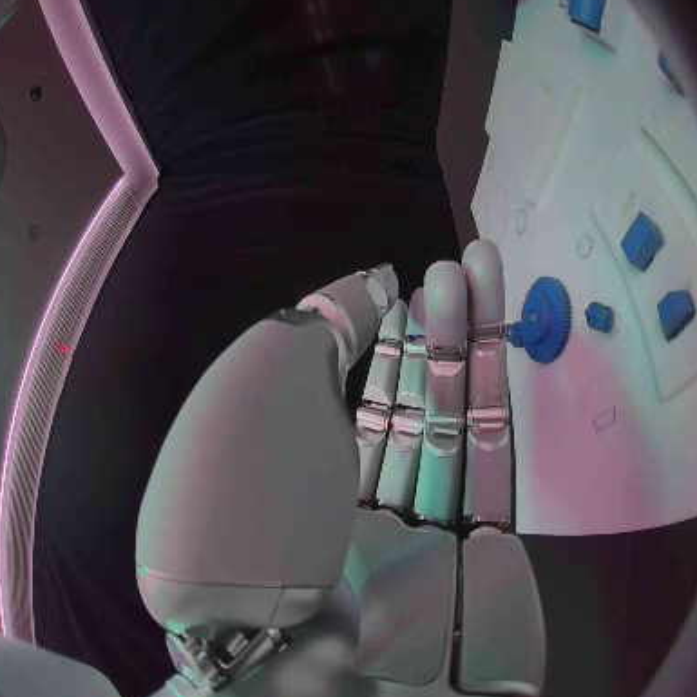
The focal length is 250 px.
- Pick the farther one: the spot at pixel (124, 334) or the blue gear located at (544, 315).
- The spot at pixel (124, 334).
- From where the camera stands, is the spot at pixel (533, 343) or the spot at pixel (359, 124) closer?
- The spot at pixel (533, 343).
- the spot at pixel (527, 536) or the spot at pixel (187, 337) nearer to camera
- The spot at pixel (527, 536).
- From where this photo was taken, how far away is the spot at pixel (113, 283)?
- 85.4cm.
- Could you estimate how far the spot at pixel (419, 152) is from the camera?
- 88.6cm.
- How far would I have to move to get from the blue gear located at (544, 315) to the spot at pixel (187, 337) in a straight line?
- 90.2cm.
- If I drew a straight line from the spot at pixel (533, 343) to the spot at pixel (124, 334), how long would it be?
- 122.1cm.
